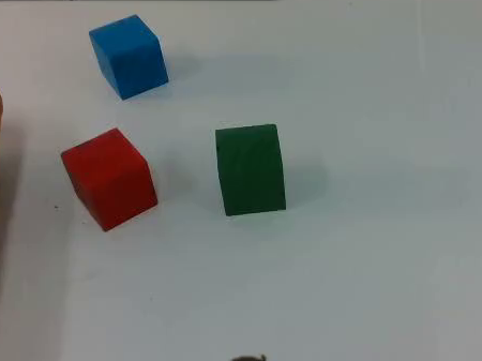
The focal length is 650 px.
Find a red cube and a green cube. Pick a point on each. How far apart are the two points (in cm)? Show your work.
Red cube: pixel (109, 174), depth ≈ 49.1 cm
Green cube: pixel (247, 150), depth ≈ 49.6 cm
Gap across the image ≈ 10.5 cm
Depth gap = 49.6 − 49.1 = 0.5 cm
Total distance = √(gap across the image² + depth gap²) = √(10.5² + 0.5²) = 10.5 cm
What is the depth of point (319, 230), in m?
0.51
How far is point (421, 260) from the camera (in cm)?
49.0
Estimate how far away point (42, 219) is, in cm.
53.0
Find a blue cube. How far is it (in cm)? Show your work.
Location: (126, 46)
Opposite edges: (117, 21), (142, 91)
Apparent size = √((142 − 117)² + (91 − 21)²) = 74 px
True size ≈ 6.7 cm
Depth = focal length × true size / apparent size = 650 × 6.7 / 74 = 58.9 cm
